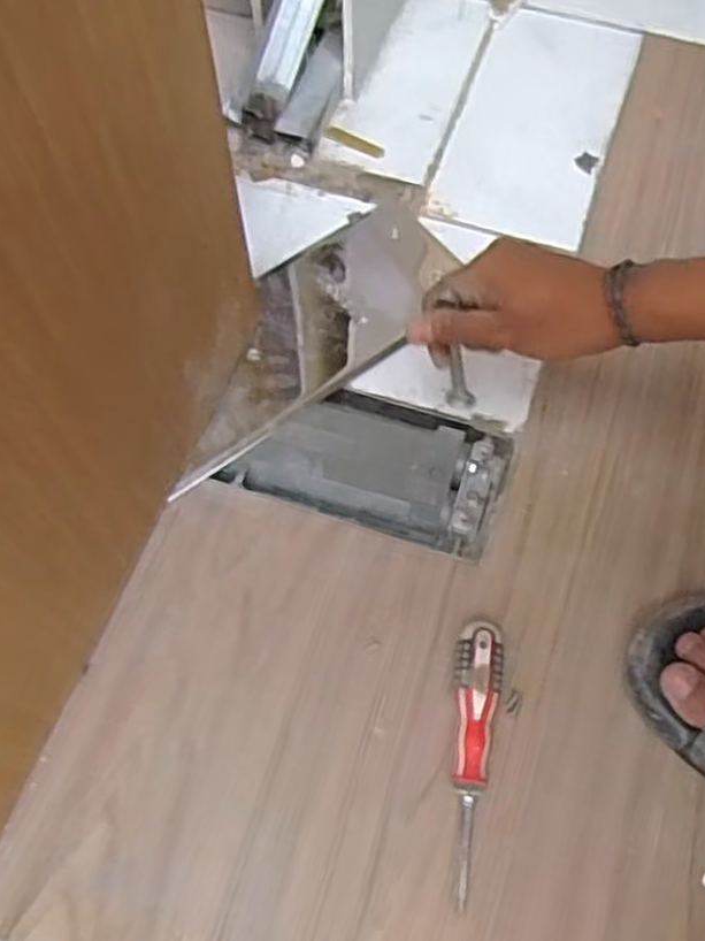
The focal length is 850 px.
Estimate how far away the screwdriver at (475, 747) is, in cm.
54.1
